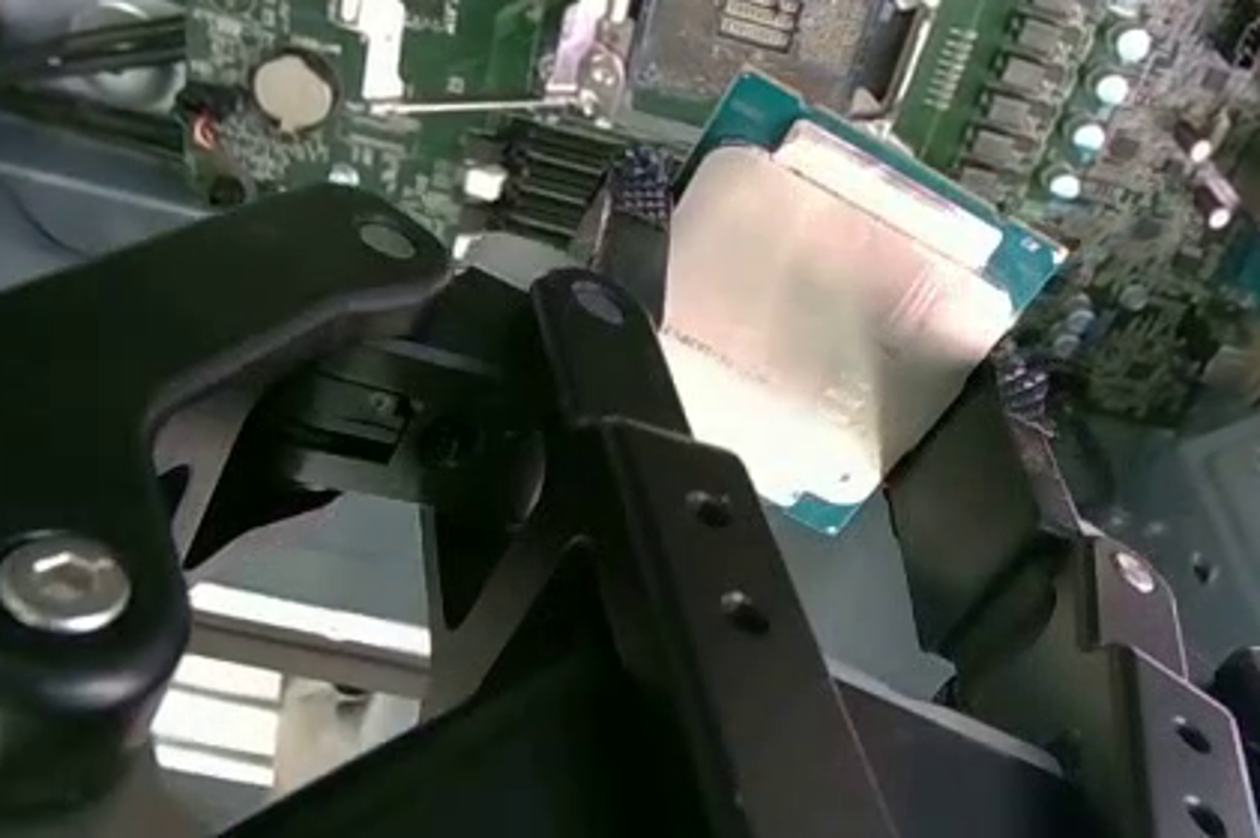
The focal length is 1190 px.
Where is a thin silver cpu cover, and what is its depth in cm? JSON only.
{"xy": [836, 294], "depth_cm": 14.3}
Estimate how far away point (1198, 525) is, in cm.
30.0
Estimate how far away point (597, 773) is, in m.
0.071
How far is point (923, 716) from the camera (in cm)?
9.0
